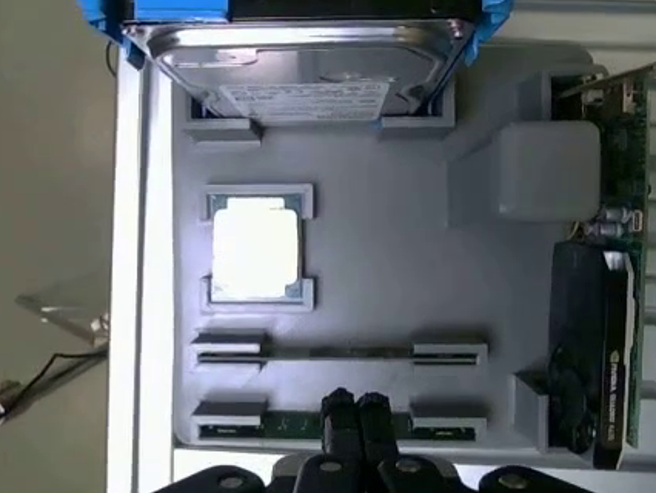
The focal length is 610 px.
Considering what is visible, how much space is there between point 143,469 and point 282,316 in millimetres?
116

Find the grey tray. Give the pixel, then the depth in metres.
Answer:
(402, 259), 0.310 metres

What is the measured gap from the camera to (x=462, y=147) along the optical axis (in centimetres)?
30.8

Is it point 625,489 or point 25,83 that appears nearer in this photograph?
point 625,489

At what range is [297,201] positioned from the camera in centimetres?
30.2

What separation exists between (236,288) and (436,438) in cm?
12.1

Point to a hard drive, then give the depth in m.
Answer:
(301, 67), 0.190 m

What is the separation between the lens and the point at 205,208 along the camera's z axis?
0.30 meters

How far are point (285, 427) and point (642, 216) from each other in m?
0.18

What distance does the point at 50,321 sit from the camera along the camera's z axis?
1184 millimetres

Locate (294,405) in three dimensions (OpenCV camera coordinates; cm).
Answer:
(-1.7, 8.3, 31.5)

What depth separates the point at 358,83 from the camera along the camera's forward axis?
0.700 ft

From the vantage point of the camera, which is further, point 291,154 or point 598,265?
point 291,154

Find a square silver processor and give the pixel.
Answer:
[257, 250]

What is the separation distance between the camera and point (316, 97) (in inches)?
9.29

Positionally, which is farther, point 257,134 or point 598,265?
point 257,134

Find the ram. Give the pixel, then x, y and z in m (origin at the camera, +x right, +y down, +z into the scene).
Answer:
[291,422], at (-0.018, 0.089, 0.304)

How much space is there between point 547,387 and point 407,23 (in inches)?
7.63

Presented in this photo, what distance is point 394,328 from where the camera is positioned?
12.27 inches

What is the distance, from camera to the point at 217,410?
30.2 centimetres

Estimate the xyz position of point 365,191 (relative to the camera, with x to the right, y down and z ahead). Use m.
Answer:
(0.019, -0.028, 0.310)

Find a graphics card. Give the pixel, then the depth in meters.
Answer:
(595,350), 0.245 meters
